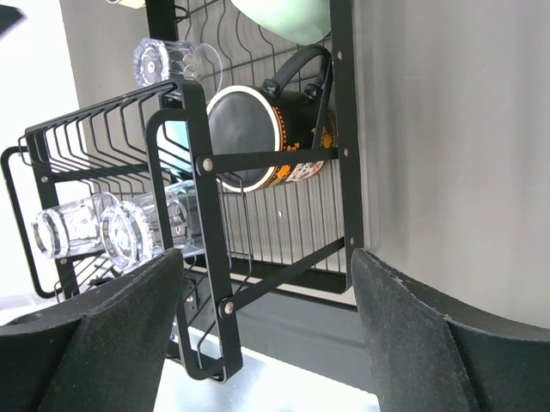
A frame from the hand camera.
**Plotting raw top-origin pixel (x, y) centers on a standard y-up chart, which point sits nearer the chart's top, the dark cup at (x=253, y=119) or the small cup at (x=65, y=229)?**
The small cup.

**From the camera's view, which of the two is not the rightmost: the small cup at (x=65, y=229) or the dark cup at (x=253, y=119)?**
The small cup.

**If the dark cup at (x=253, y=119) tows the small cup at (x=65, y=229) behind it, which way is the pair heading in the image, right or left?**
Right.

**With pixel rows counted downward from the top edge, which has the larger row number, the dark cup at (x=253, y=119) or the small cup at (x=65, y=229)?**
The small cup.

